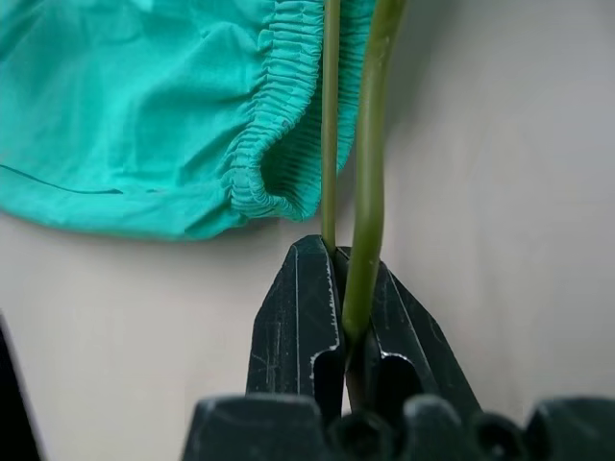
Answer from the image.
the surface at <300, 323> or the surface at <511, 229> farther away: surface at <511, 229>
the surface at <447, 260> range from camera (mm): 137
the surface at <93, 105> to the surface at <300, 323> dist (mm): 184
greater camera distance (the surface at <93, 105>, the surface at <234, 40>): surface at <93, 105>
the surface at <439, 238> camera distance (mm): 139
